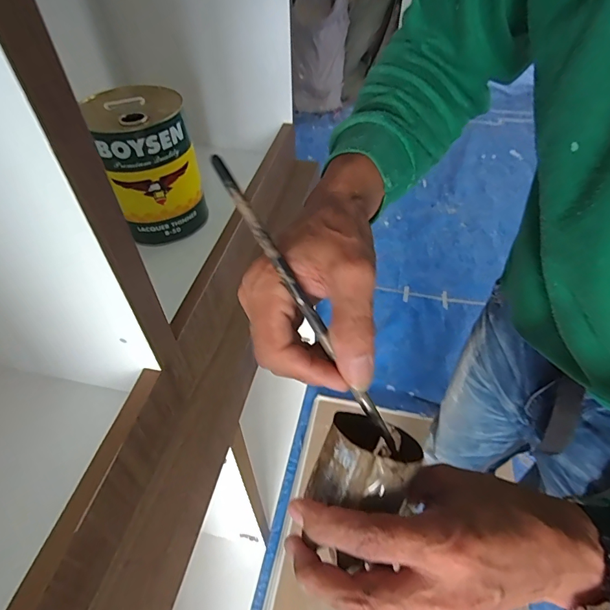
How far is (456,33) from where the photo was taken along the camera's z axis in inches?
11.99

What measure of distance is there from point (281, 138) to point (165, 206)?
0.957 feet

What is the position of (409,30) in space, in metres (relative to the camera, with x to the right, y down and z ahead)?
(0.089, -0.233, 0.345)

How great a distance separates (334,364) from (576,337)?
0.228 metres

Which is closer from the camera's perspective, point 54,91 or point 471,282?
point 54,91

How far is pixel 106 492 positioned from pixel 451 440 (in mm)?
580

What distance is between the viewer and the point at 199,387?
21.75 inches

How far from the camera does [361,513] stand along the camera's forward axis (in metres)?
0.215

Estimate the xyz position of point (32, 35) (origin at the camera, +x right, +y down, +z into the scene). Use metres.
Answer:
(-0.152, -0.150, 0.226)

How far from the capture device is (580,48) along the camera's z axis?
0.703 feet

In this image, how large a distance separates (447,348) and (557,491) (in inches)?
43.66

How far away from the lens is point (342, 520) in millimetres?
213

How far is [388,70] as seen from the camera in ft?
1.114

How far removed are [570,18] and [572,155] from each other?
0.239 feet

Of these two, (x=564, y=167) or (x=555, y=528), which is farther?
(x=564, y=167)

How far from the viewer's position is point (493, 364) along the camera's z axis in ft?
1.882

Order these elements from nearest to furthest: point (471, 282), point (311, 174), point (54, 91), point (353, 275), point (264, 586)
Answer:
point (353, 275) → point (54, 91) → point (311, 174) → point (264, 586) → point (471, 282)

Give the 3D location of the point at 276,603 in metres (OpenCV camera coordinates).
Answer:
(-0.071, 0.751, 1.019)

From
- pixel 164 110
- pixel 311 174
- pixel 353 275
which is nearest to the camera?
pixel 353 275

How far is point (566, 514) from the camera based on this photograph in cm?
24.2

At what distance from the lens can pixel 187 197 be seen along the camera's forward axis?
68.0 cm

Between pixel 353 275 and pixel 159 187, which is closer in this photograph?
pixel 353 275

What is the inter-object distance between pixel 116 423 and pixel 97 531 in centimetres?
9.7
